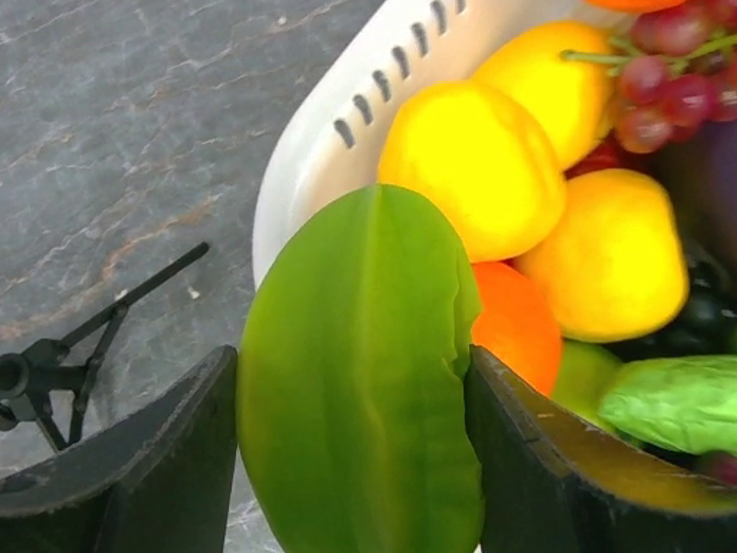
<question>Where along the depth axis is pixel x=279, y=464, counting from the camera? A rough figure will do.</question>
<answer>Roughly 13 centimetres.</answer>
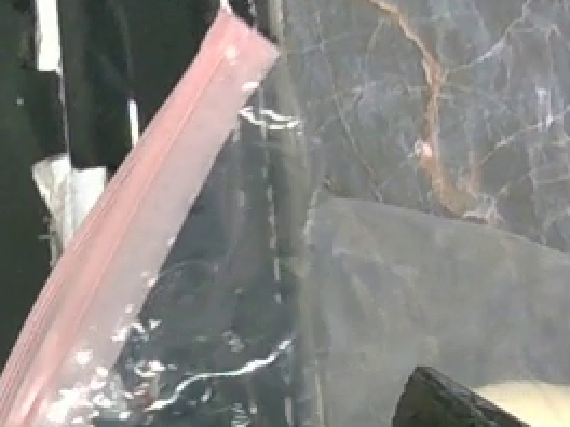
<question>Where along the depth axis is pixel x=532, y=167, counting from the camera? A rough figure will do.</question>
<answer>Roughly 31 centimetres.</answer>
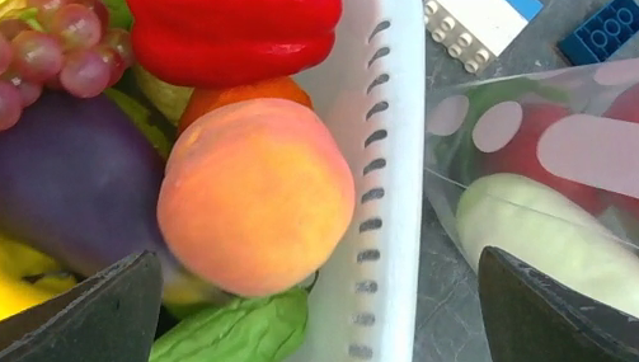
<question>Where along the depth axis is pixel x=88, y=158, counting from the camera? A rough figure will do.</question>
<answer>Roughly 22 centimetres.</answer>
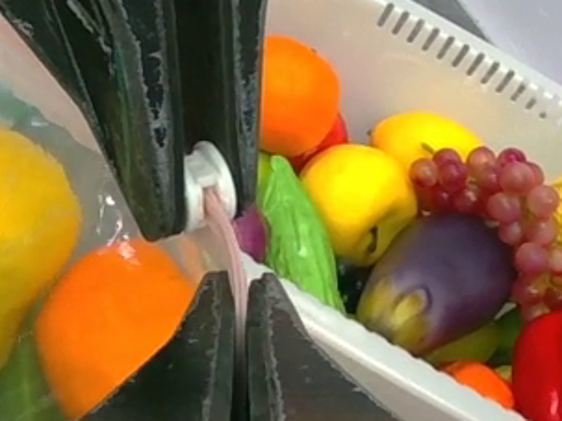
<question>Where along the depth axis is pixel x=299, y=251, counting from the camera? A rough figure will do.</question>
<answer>Roughly 44 centimetres.</answer>
